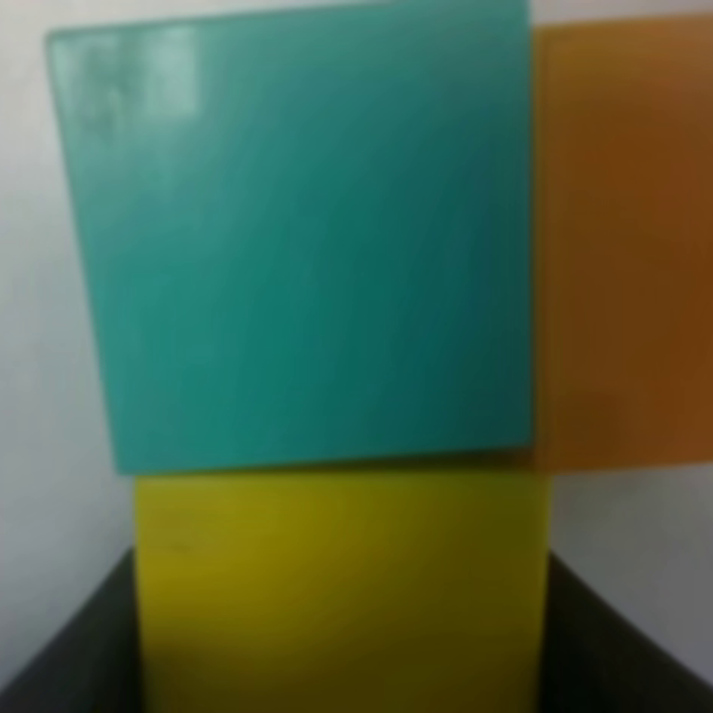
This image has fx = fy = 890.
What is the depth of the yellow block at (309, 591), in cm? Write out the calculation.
Actual size ≈ 4.3 cm
Opposite edges: (137, 591), (545, 591)
Size in the image = 545 − 137 = 408 px
Depth = focal length × actual size / size in the image = 890 × 4.3 / 408 = 9.4 cm
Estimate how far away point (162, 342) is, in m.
0.085
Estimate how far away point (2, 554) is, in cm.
11.5
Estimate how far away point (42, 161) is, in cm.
10.5
